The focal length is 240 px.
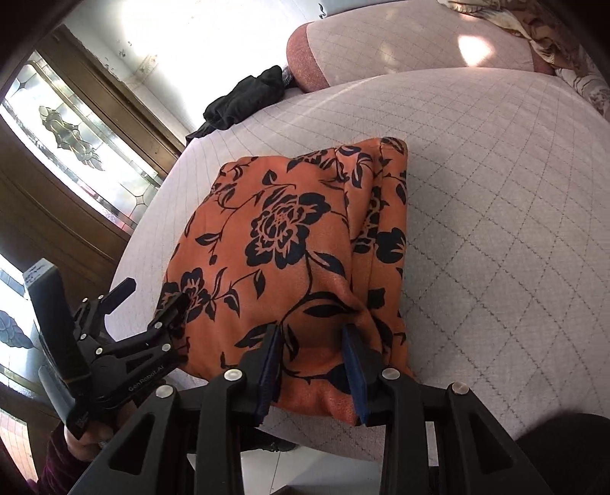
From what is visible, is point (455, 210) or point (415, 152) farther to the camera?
point (415, 152)

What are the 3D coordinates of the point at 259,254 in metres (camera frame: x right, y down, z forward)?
(-0.037, -0.010, 0.173)

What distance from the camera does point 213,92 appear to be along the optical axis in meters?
0.84

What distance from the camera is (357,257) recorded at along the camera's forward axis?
13.8cm

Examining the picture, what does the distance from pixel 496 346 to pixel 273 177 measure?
0.25m

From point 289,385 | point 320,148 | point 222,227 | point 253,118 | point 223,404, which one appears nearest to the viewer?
point 223,404

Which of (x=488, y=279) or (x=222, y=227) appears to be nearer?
(x=488, y=279)

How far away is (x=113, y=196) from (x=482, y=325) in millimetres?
1279

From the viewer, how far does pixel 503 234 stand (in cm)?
14.1

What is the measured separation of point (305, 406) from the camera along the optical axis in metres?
0.11

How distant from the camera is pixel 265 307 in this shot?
141 millimetres

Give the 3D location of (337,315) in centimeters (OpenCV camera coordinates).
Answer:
(1.5, 2.5, 12.0)

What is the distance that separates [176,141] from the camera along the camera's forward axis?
3.367ft

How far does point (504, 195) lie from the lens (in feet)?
0.51

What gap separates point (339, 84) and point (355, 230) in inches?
23.71

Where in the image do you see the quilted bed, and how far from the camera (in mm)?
[495, 229], 146 mm

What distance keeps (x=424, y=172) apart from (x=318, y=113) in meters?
0.29

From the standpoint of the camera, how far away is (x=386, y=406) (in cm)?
6.5
